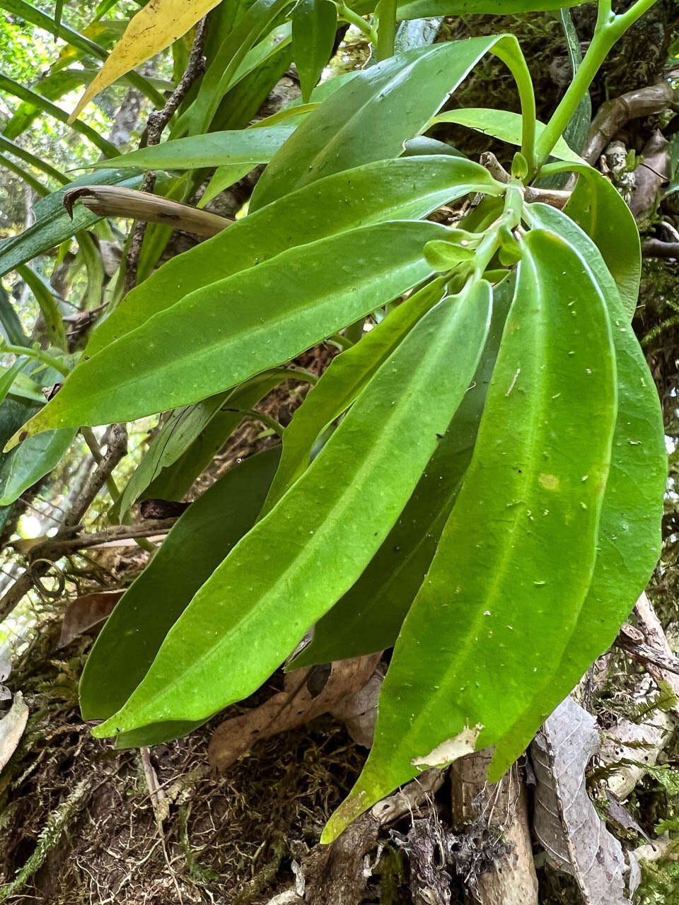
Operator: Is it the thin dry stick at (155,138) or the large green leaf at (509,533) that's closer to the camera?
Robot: Closer: the large green leaf
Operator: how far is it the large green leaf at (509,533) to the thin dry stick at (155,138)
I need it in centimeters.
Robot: Around 20.8 cm, point to point.
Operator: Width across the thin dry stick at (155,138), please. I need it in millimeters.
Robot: Close to 6 mm.
